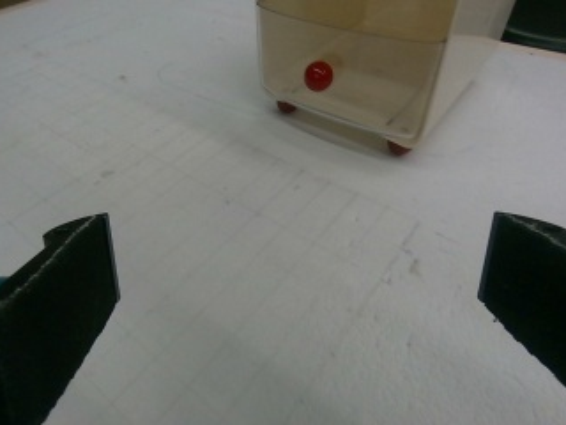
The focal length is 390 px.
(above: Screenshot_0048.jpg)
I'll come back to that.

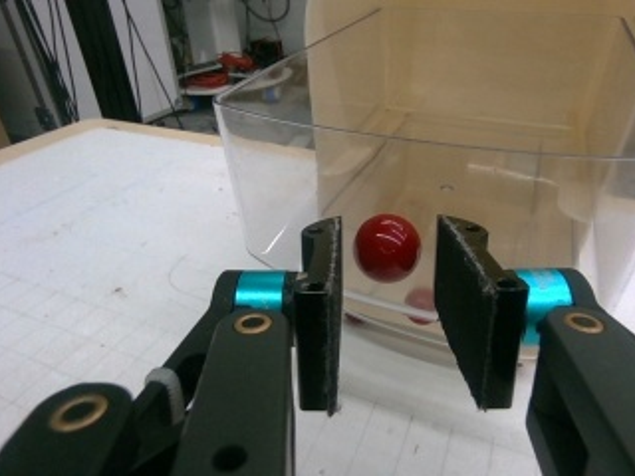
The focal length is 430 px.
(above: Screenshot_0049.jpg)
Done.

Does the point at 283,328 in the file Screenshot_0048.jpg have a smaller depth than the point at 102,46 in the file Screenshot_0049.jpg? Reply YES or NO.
YES
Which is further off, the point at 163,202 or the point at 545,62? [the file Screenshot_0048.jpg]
point at 545,62
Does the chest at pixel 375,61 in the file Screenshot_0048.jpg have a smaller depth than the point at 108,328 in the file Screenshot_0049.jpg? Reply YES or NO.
YES
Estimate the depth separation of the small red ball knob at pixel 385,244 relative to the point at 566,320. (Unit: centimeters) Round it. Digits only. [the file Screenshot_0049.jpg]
5
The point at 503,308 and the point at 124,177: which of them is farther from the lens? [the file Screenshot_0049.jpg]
point at 124,177
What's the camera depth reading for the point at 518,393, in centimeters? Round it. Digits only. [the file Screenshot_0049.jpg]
22
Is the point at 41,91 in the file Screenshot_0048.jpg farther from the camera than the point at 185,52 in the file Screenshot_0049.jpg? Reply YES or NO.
NO
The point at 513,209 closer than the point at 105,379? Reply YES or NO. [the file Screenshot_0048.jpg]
NO
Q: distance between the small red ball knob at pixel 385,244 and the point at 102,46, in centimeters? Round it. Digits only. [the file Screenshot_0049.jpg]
129
